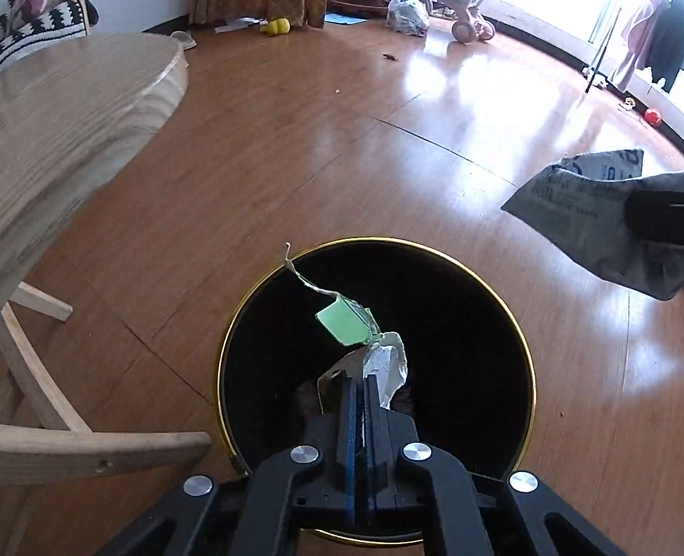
### Compute the depth of the point at column 606, row 244 in camera coordinates.
4.0in

### depth from camera for the point at column 113, row 142
3.0in

### What's the depth to the point at column 464, row 154?
32.5in

### Estimate the distance between the camera and the point at column 358, row 231.
25.0in

